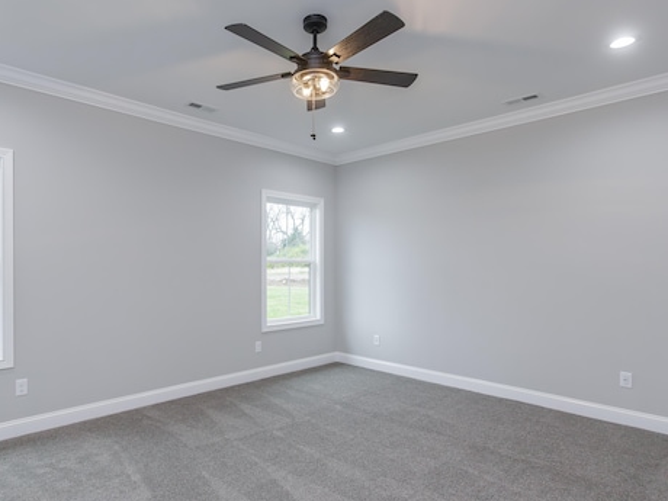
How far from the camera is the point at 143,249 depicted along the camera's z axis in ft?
12.7

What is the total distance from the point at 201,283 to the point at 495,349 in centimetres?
302

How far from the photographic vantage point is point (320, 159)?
5636 millimetres

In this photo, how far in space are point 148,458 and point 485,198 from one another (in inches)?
151

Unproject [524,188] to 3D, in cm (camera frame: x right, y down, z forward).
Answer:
(180, -59, 439)

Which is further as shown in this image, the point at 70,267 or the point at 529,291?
the point at 529,291

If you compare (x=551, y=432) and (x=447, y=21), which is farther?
(x=551, y=432)

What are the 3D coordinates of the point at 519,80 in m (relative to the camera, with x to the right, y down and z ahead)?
(1.43, -1.32, 3.61)

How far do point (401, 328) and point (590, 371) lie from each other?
1869 millimetres

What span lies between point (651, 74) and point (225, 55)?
321 centimetres

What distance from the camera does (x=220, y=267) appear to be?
4509 mm

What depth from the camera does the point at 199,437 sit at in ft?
10.5

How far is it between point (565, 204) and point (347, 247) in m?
2.49

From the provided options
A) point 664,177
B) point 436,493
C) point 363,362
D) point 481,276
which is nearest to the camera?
point 436,493

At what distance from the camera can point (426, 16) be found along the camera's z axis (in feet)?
8.70

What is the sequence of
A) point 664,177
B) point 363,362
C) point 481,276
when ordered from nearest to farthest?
point 664,177 → point 481,276 → point 363,362

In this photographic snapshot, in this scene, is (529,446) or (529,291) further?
(529,291)

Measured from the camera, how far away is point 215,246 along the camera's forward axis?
4.48 m

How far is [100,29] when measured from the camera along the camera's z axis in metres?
2.63

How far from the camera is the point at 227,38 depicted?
277 cm

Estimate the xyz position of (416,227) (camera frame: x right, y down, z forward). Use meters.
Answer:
(0.91, -0.26, 5.11)

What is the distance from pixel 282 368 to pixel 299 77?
3485mm

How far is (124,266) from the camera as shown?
12.2 ft
